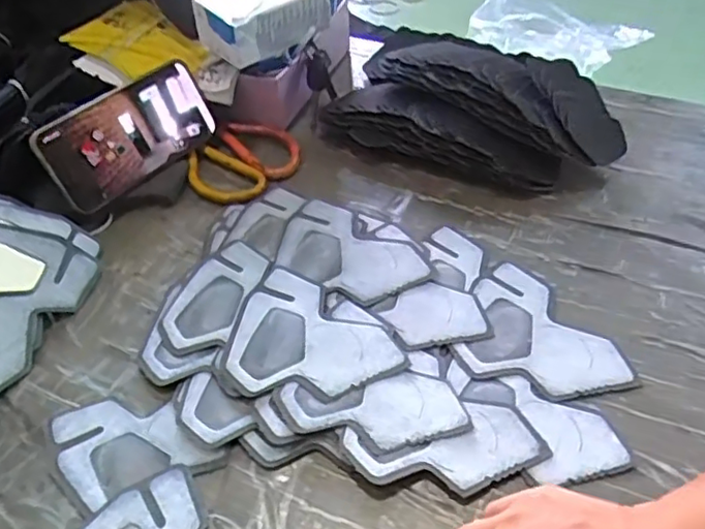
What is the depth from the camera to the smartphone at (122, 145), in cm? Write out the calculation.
Opposite edges: (51, 177), (198, 87)
Physical span across the view ≈ 14.8 cm
Span in the image = √((198 − 51)² + (177 − 87)²) = 172 px
Focal length ≈ 650 px
Depth = focal length × physical span ÷ span in the image = 650 × 14.8 ÷ 172 = 55.9 cm
